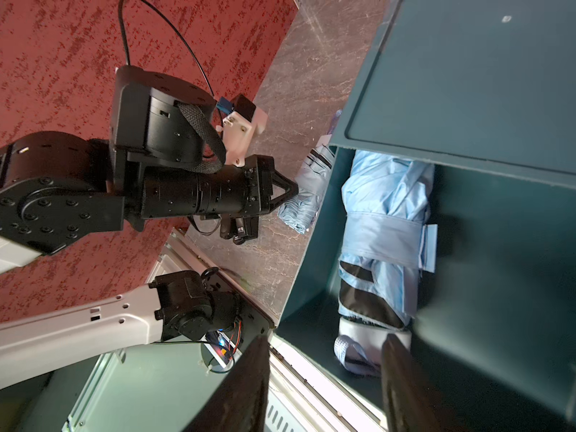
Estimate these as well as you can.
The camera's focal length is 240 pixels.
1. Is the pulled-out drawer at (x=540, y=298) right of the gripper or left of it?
Right
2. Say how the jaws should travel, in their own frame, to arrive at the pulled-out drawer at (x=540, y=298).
Right: 5.8 inches; down: 1.3 inches; forward: 2.3 inches
